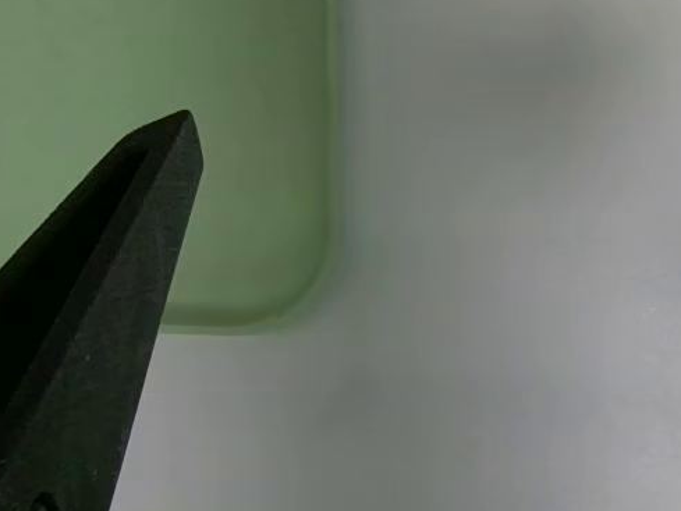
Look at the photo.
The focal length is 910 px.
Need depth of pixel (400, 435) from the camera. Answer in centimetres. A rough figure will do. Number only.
30
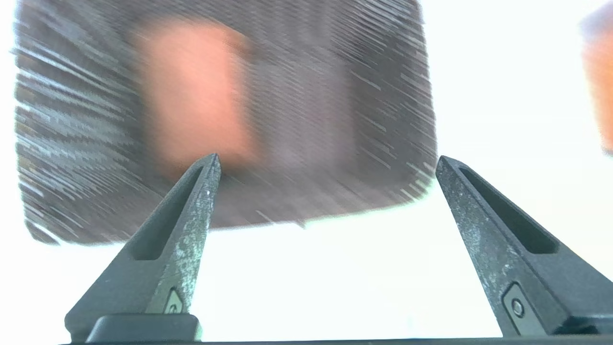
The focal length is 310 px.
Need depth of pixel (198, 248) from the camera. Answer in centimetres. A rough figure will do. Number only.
10
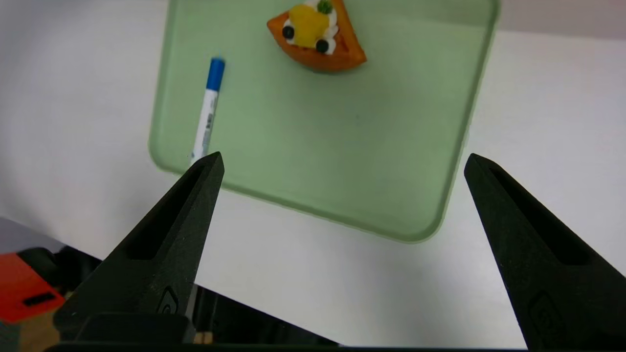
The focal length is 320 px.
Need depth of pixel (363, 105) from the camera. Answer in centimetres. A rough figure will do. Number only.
35
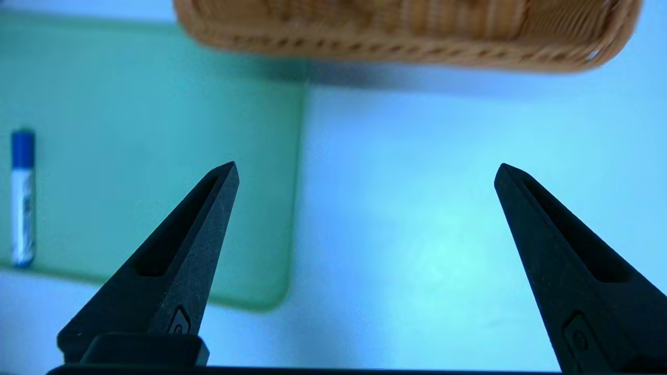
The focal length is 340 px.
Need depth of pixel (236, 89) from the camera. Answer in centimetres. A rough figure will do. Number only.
32
